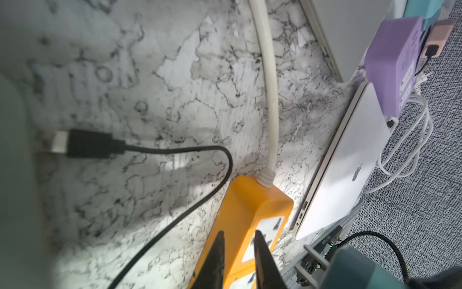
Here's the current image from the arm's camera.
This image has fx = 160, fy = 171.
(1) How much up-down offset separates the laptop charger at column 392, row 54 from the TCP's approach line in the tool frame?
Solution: Up by 0.093 meters
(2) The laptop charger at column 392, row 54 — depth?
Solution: Around 0.168 meters
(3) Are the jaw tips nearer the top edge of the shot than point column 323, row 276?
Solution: Yes
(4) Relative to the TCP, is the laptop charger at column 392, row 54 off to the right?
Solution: Yes
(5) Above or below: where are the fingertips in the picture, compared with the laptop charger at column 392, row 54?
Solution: Below
